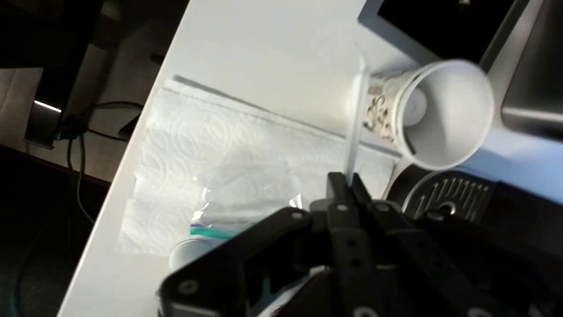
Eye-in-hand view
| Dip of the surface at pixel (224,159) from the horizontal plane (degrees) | 2 |
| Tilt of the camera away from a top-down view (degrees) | 21 |
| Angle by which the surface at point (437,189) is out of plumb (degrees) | 85 |
